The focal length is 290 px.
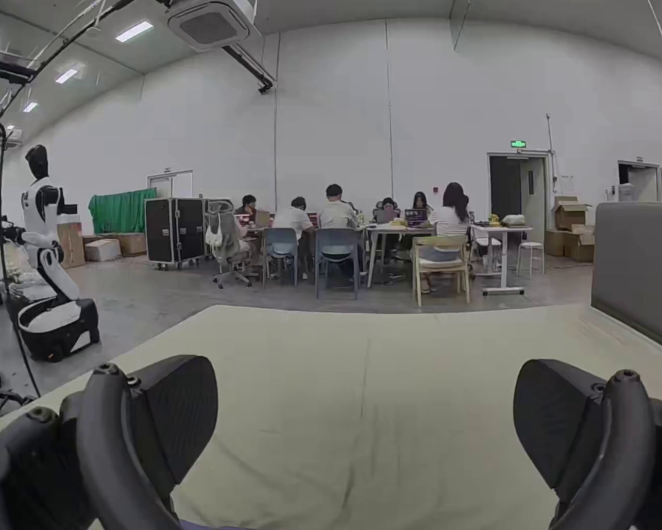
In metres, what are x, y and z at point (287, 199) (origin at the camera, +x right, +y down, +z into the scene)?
(-0.987, -1.421, 6.346)

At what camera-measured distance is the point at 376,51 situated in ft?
17.270

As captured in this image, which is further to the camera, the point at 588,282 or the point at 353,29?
the point at 353,29

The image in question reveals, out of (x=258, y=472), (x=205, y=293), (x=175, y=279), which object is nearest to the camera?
(x=258, y=472)

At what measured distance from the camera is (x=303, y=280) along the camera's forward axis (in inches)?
167.33

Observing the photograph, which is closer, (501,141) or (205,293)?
(205,293)

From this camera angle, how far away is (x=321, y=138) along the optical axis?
5928 mm

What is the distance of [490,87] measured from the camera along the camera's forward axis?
191.62 inches

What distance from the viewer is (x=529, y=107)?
474.7 centimetres

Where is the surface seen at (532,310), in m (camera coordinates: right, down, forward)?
(0.960, 0.251, 1.186)

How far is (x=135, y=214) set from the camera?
709.3cm

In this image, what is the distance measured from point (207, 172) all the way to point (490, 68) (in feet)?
23.449

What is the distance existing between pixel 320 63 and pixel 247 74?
1.890m

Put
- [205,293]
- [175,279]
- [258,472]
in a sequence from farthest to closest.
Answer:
[175,279]
[205,293]
[258,472]

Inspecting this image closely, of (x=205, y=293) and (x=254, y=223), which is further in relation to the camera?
(x=254, y=223)

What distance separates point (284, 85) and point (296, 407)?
6892 millimetres

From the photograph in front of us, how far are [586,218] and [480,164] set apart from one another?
265.8 cm

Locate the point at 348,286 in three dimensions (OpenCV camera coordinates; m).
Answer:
(0.220, 0.284, 3.860)

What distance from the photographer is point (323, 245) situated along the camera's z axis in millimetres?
3274

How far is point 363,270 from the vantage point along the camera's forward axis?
3.908 m

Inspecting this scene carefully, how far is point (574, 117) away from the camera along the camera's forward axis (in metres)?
4.495

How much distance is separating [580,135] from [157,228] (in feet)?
30.029

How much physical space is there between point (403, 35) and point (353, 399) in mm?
7117
